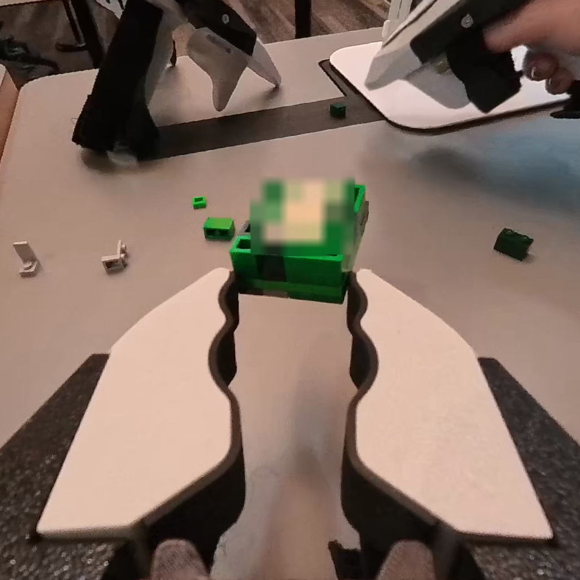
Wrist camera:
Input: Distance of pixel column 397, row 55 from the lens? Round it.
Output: 28 centimetres
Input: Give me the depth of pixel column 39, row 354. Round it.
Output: 21 centimetres
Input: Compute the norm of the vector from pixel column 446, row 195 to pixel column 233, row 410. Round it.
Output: 24 centimetres
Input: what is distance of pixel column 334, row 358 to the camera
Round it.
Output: 20 centimetres
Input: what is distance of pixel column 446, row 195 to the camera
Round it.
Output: 28 centimetres
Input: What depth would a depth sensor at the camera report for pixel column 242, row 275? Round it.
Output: 13 centimetres
